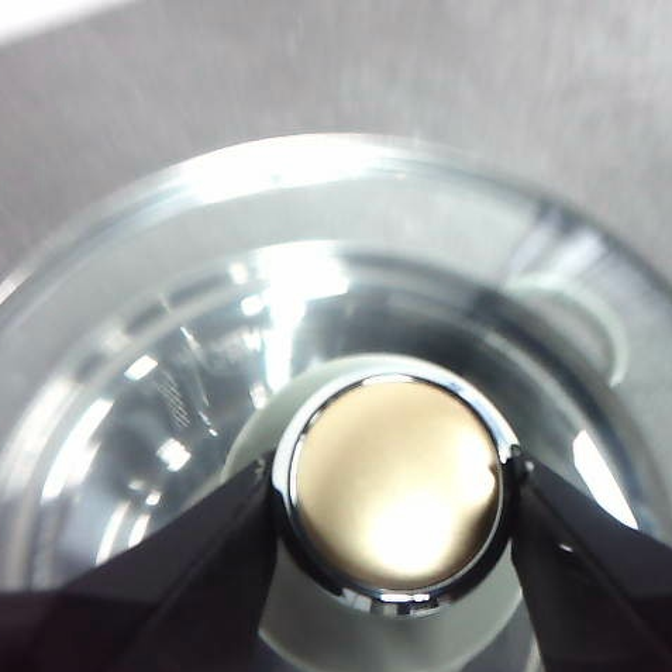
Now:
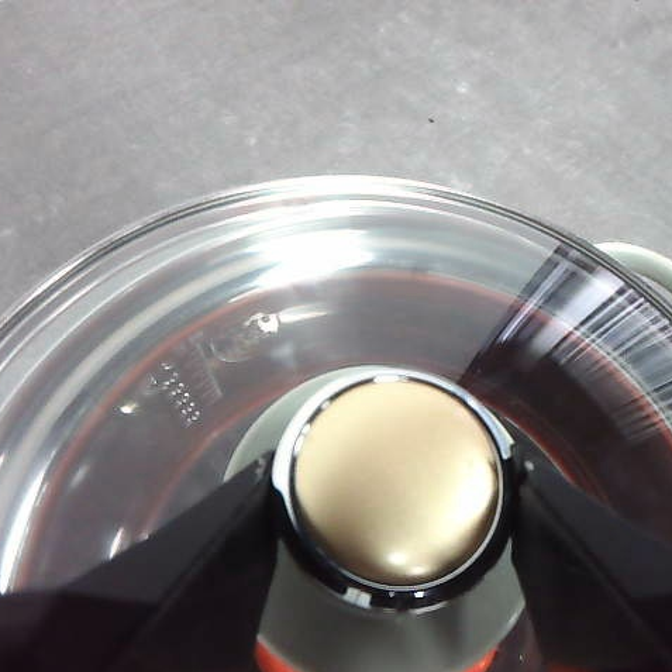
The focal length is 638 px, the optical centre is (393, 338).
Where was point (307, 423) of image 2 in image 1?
moved
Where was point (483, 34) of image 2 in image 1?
[435, 103]
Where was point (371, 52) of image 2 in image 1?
[337, 115]
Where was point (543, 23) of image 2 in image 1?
[486, 95]
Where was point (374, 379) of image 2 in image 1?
moved
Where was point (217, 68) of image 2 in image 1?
[199, 123]
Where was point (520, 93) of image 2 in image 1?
[467, 155]
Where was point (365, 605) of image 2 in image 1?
moved
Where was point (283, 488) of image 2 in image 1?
moved
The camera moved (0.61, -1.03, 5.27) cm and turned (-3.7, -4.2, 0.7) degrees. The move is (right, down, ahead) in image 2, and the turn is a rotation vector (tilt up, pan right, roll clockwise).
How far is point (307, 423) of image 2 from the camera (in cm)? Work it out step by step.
In image 1: it moved, so can't triangulate
Depth ≈ 11.9 cm
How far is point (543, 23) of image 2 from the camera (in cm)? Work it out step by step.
In image 1: (486, 95)
Lens distortion: small
With the camera's turn undone = (486, 95) rotated by (3.7, 4.2, -0.7) degrees = (534, 41)
Disparity in y = 41 - 23 = 18 px
Pixels from centre = 41 - 338 = -297 px
Depth = (focal length · move down - pixels from centre · move ahead) / disparity = (638 · (-1.03) - (-297) · 5.27) / 18 = (-657.14 - (-1565.19)) / 18 = 908.05 / 18 = 50.4 cm
